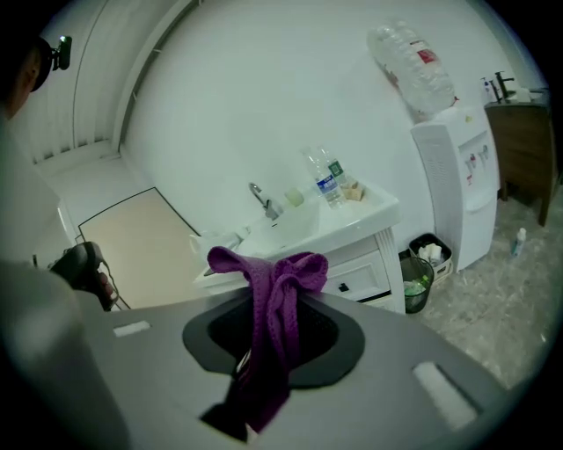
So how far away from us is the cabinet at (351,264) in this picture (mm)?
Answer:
Its depth is about 402 mm.
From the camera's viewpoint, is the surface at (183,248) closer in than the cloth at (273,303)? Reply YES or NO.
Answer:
NO
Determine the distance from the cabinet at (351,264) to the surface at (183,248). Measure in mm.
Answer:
Approximately 1297 mm.
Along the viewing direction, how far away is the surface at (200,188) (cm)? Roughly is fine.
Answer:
Looks like 96 cm.
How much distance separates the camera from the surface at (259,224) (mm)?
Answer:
Maybe 913 mm.
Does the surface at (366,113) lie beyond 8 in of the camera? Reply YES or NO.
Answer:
YES
